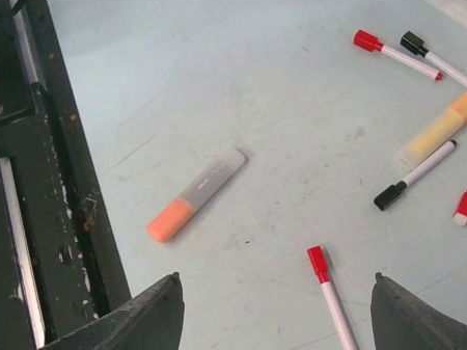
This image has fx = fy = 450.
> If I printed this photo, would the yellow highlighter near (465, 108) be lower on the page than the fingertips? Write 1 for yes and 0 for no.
0
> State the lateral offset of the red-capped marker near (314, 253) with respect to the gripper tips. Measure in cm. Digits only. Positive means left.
-3.3
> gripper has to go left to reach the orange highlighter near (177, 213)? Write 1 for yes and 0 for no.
1
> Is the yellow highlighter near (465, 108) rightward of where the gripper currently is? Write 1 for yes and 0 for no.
1
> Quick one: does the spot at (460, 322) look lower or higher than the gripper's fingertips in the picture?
lower
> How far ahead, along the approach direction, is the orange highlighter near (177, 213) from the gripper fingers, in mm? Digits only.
198
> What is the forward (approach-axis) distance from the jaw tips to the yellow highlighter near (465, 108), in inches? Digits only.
11.6
